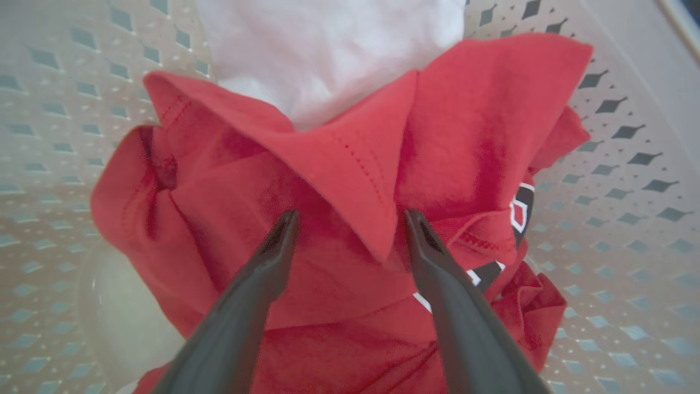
Query: Find the distance between the spot at pixel (125,76) and the camera.
Result: About 98 millimeters.
Query: What is the direct line distance between the spot at pixel (182,27) and the spot at pixel (211,54)?
Result: About 18 millimeters.
Query: What distance is there between the spot at pixel (629,306) and the spot at pixel (608,282)?
Result: About 12 millimeters.
Query: Quick one: depth of the spot at pixel (211,54)?
Result: About 114 millimeters.
Query: Assess if the spot at pixel (608,282) is at a larger distance from the camera than the spot at pixel (182,27). Reply YES or NO.
Result: YES.
Query: i need the depth for the spot at pixel (588,85)
Result: About 100 millimeters.
